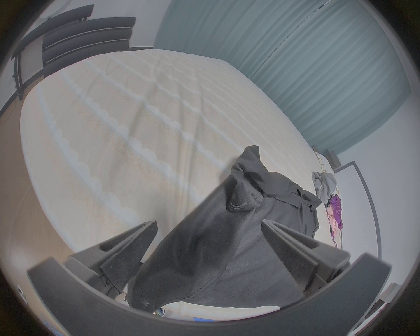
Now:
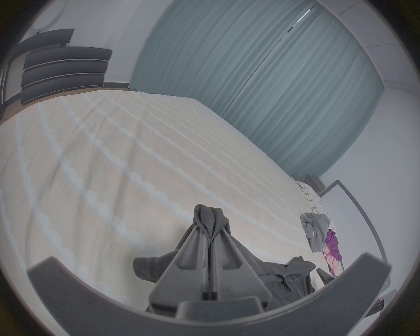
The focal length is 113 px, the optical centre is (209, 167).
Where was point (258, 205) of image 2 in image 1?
[278, 143]
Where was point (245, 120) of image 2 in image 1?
[272, 85]
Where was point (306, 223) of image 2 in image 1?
[315, 178]
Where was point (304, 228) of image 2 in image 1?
[313, 181]
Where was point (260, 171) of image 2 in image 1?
[282, 127]
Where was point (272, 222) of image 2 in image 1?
[288, 157]
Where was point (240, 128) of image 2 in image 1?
[266, 92]
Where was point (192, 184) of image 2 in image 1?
[237, 113]
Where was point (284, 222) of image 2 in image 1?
[297, 165]
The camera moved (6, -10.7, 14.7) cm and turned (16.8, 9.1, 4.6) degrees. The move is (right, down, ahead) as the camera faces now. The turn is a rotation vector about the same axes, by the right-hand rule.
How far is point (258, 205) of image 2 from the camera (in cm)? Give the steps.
Same point in image 1: (278, 143)
Lens distortion: too large to triangulate
Depth ≈ 32.8 cm
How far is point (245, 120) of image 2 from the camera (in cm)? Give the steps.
Same point in image 1: (272, 85)
Lens distortion: too large to triangulate
Depth ≈ 127.0 cm
